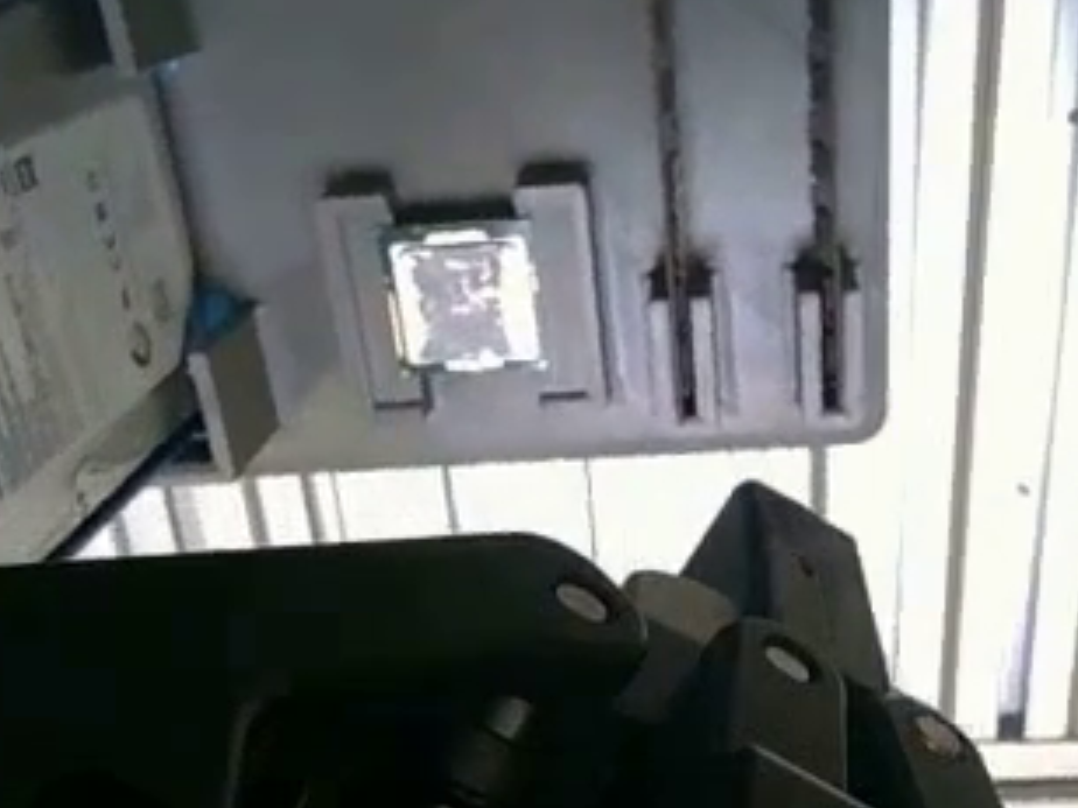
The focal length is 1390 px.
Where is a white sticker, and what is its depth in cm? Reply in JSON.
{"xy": [43, 271], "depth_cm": 26.9}
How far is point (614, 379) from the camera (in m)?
0.354
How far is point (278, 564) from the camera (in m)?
0.097
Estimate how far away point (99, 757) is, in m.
0.074
